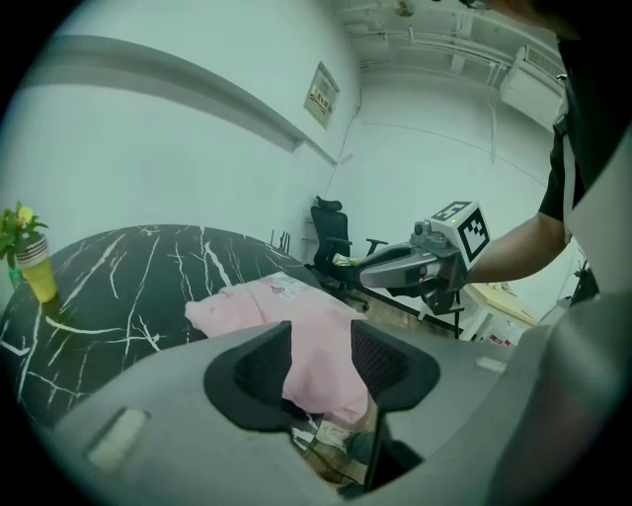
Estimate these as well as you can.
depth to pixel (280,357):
3.0 in
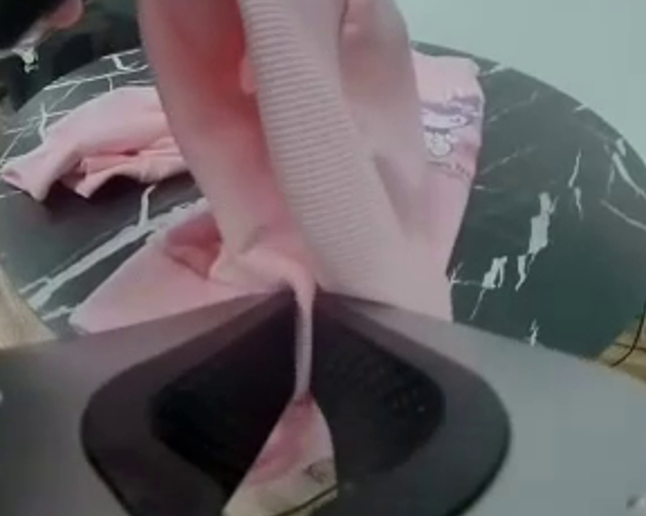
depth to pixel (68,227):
7.6 in
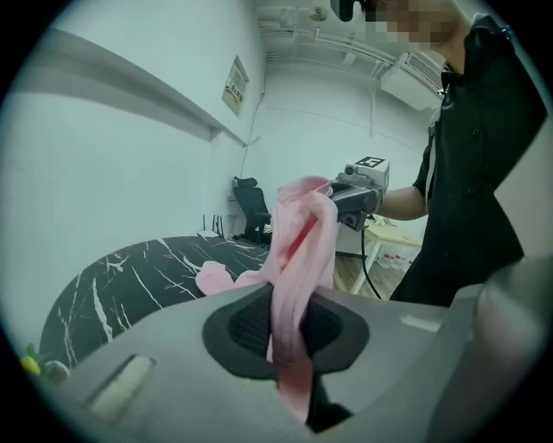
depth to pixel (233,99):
41.5 in
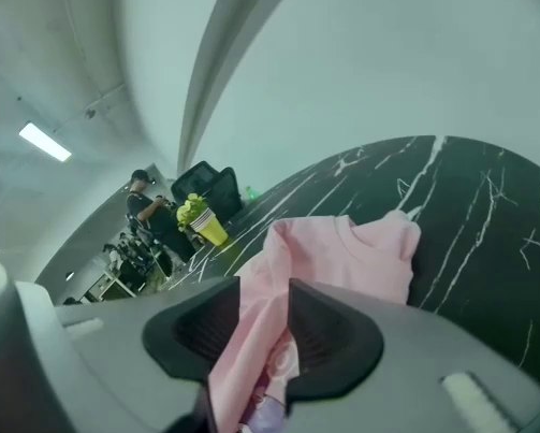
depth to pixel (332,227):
7.2 in
